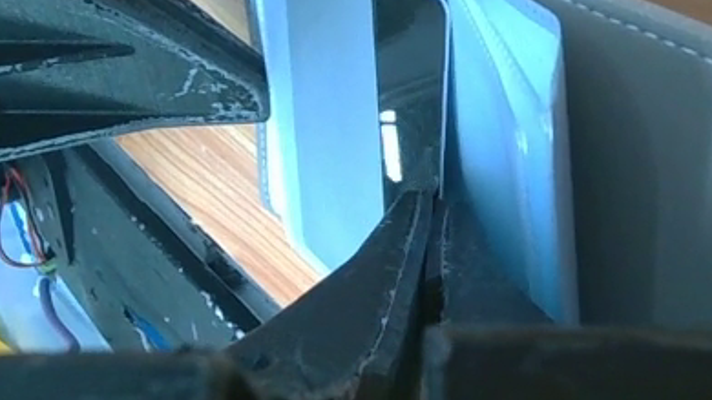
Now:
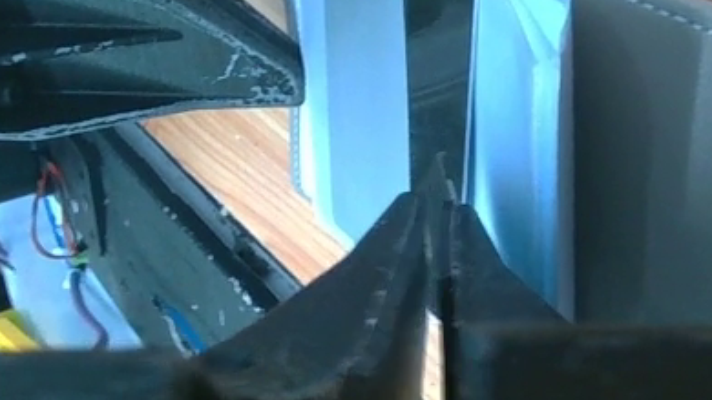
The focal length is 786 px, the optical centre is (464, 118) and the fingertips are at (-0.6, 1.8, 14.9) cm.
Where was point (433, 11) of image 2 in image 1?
[404, 19]
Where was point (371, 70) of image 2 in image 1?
[339, 81]
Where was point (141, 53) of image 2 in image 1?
[90, 70]
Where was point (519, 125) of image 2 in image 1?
[506, 157]
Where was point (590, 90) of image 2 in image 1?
[586, 126]
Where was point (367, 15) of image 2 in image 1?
[333, 23]
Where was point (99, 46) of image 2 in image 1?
[44, 63]
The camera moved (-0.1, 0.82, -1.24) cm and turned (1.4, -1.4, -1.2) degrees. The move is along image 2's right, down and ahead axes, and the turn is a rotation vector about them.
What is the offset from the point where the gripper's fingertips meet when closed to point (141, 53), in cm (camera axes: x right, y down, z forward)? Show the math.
In image 1: (90, 70)
Lens distortion: small
Corrected for the turn = (90, 70) rotated by (-1.4, 1.4, 1.2) degrees = (115, 82)
Shift in y = 82 - 53 = 29 px
Pixels from centre = 82 - 118 = -36 px
Depth = (focal length · move down - pixels from centre · move ahead) / shift = (786 · 0.82 - (-36) · (-1.24)) / 29 = (644.52 - 44.64) / 29 = 599.88 / 29 = 20.7 cm
Right of the camera = (x - centre x) · depth / focal length = (141 - 464) · 20.7 / 786 = -8.5 cm
Down from the camera = (y - centre y) · depth / focal length = (53 - 118) · 20.7 / 786 = -1.7 cm
Offset = (right, down, depth) - fingertips = (-8.5, -1.7, 20.7) - (-0.6, 1.8, 14.9) = (-7.9, -3.5, 5.8) cm
Between the fingers? no
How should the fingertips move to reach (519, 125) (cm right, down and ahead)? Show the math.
In image 1: (506, 157)
Lens distortion: small
Corrected for the turn = (506, 157) rotated by (-1.4, 1.4, 1.2) degrees = (524, 177)
Shift in y = 177 - 125 = 52 px
Pixels from centre = 177 - 118 = 59 px
Depth = (focal length · move down - pixels from centre · move ahead) / shift = (786 · 0.82 - 59 · (-1.24)) / 52 = (644.52 - (-73.16)) / 52 = 717.68 / 52 = 13.8 cm
Right of the camera = (x - centre x) · depth / focal length = (519 - 464) · 13.8 / 786 = 1.0 cm
Down from the camera = (y - centre y) · depth / focal length = (125 - 118) · 13.8 / 786 = 0.1 cm
Offset = (right, down, depth) - fingertips = (1.0, 0.1, 13.8) - (-0.6, 1.8, 14.9) = (1.6, -1.7, -1.1) cm
Between the fingers? no
